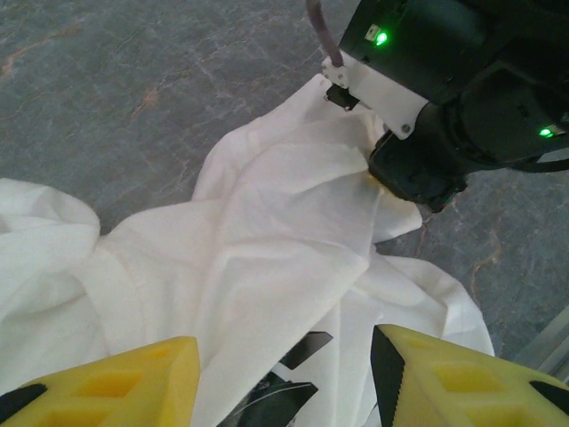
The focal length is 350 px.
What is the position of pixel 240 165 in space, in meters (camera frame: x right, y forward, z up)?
(-0.031, 0.274, 0.039)

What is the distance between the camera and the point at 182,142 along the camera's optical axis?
0.302 meters

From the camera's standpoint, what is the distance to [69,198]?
0.235 metres

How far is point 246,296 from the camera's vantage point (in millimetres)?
196

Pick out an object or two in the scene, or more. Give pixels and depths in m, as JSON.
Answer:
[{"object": "t-shirt", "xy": [268, 222], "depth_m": 0.222}]

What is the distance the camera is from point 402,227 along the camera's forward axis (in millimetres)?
294

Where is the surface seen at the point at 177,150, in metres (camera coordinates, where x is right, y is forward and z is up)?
(-0.088, 0.298, 0.054)

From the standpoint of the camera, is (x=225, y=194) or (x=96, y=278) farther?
(x=225, y=194)

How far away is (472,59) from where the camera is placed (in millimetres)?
146

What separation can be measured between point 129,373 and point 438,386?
0.197ft

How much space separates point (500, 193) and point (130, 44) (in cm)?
40.7

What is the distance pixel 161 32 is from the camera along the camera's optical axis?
13.43 inches

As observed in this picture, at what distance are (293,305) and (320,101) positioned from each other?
17.5cm

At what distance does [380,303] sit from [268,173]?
0.404 feet

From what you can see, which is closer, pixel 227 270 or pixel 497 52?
pixel 497 52

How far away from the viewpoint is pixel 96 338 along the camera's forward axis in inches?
7.83

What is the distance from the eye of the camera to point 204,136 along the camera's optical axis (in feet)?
1.016

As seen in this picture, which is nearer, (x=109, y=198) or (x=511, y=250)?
(x=109, y=198)
